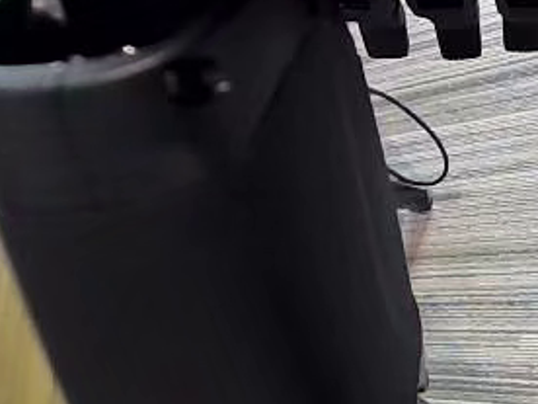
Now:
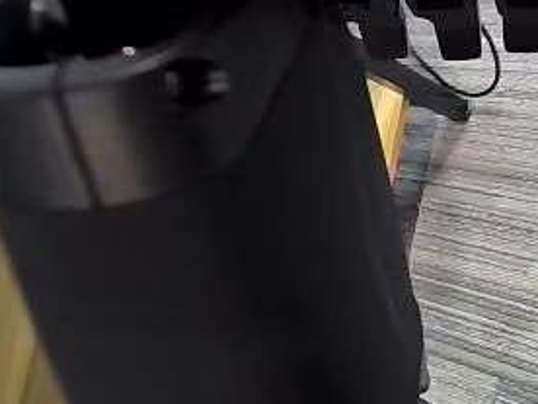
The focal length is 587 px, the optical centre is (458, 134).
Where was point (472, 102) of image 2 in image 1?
[431, 190]
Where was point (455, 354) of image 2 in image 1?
out of view
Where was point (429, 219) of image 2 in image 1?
hidden
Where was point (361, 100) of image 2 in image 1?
on the gripper
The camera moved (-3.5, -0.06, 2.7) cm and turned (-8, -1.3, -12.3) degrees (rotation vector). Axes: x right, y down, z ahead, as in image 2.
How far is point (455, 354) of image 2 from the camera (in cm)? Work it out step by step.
In image 1: out of view, so can't triangulate
Depth ≈ 65.0 cm
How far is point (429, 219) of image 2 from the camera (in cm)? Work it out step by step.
In image 1: hidden, so can't triangulate
Depth ≈ 70.0 cm
